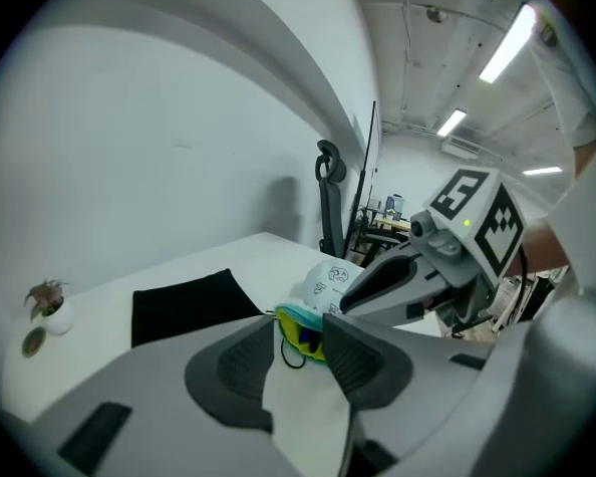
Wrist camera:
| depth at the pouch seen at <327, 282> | 251 mm |
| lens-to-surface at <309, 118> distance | 760 mm |
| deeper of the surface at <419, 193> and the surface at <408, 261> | the surface at <419, 193> |
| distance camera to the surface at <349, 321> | 95 mm |
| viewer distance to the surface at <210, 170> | 404 mm |
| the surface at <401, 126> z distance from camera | 3064 mm |
